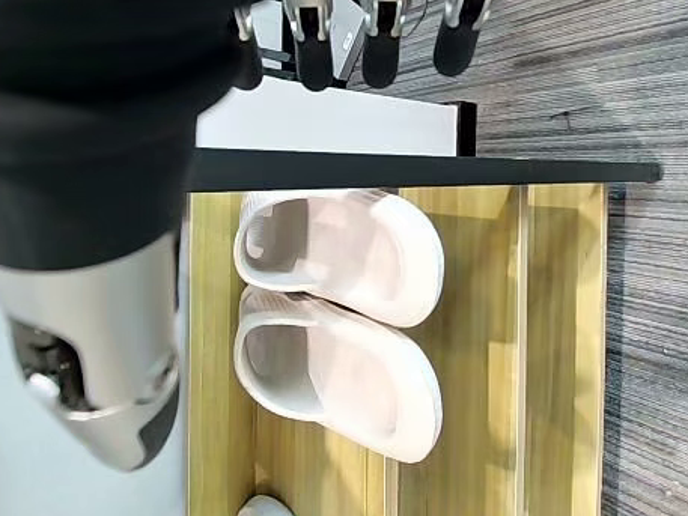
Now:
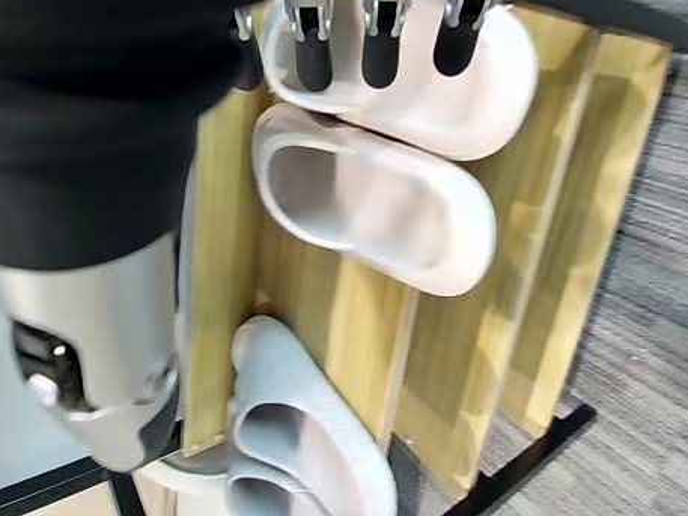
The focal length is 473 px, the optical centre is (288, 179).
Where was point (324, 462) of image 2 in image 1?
out of view
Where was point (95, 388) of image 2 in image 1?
on the gripper
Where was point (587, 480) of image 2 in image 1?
out of view
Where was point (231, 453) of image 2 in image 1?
out of view
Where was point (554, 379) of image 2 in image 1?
out of view
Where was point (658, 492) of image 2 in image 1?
out of view
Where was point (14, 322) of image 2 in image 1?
on the gripper
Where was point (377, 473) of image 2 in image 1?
out of view
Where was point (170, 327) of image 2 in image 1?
on the gripper
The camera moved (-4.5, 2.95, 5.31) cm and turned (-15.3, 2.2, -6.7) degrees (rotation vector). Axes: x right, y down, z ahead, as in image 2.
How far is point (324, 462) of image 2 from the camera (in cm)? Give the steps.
In image 1: out of view, so can't triangulate
Depth ≈ 39.7 cm
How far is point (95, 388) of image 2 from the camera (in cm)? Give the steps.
In image 1: it moves with the camera, so can't triangulate
Depth ≈ 6.3 cm
